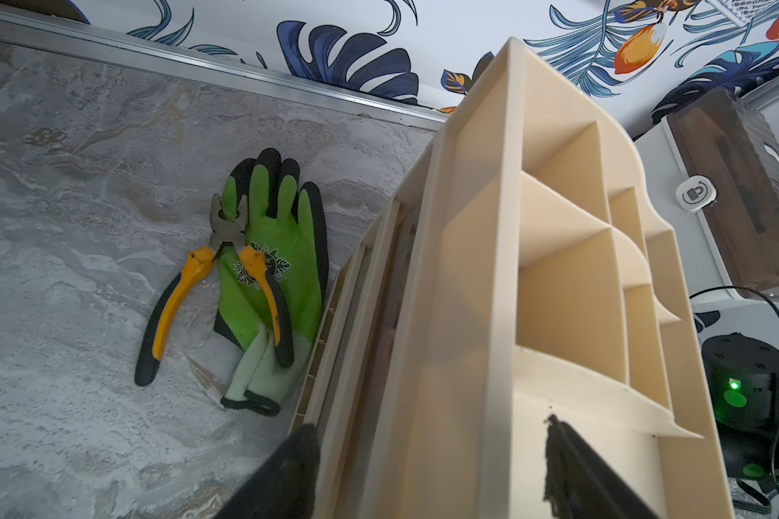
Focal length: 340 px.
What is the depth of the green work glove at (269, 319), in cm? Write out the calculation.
Physical size ≈ 23.5 cm
Opposite edges: (263, 414), (280, 158)
Apparent size = sqrt((280 - 263)^2 + (414 - 158)^2) = 257 px
Depth = focal length * physical size / apparent size = 340 * 23.5 / 257 = 31.1 cm
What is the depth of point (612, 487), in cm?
7.2
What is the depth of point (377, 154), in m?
0.44
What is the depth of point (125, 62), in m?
0.33
